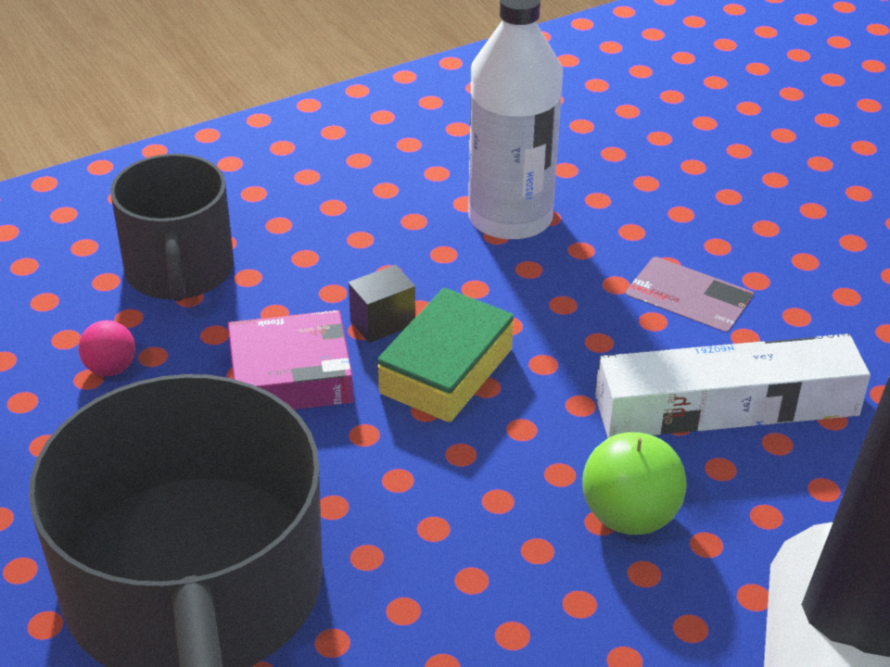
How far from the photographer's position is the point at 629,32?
4.789 ft

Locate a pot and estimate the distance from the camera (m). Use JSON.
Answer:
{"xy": [178, 517], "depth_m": 0.989}

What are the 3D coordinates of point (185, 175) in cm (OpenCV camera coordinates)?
(-20.3, -12.4, 118.2)

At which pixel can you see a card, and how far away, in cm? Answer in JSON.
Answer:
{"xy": [690, 294], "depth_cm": 116.7}

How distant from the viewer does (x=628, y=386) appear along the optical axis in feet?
3.383

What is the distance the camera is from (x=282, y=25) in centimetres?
329.2

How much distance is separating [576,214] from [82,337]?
41.4 cm

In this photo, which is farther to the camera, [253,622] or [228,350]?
[228,350]

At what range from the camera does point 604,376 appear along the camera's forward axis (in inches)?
41.06

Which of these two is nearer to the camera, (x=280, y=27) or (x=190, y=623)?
(x=190, y=623)

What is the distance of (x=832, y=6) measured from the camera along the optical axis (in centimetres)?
150.1

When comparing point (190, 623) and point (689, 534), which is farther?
point (689, 534)

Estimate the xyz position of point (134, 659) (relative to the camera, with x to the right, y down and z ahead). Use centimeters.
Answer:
(-18.1, 19.1, 88.4)

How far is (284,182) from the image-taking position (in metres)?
1.274

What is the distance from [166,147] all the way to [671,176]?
1.429 feet

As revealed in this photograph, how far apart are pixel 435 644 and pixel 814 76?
2.409 ft

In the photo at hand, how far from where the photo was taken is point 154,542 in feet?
3.192

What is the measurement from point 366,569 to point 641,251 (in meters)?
0.386

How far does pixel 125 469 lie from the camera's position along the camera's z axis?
986 millimetres
